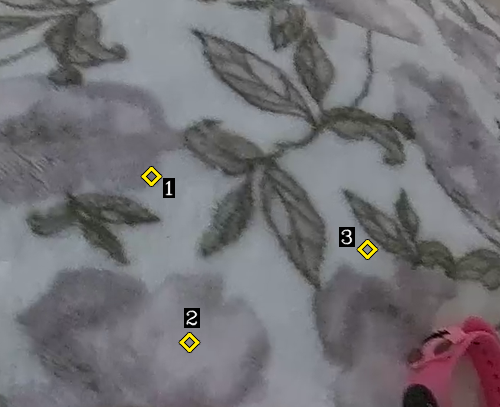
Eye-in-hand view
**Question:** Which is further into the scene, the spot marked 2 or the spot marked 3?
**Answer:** spot marked 3

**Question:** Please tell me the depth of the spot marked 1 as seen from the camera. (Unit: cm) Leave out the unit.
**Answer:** 14.1

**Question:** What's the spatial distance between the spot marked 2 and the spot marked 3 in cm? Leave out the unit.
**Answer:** 6.9

